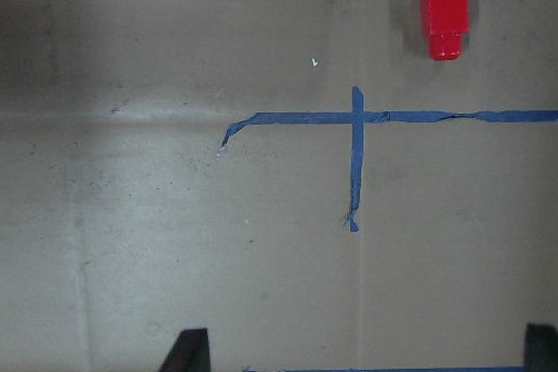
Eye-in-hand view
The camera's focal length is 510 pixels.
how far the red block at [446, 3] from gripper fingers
about 31.1 centimetres
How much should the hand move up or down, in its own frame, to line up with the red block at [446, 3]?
up: 15.1 centimetres
